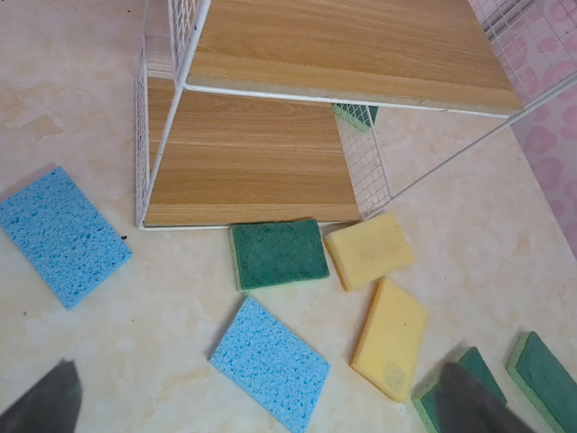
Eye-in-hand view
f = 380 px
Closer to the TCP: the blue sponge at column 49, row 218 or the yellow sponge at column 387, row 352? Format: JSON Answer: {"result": "blue sponge"}
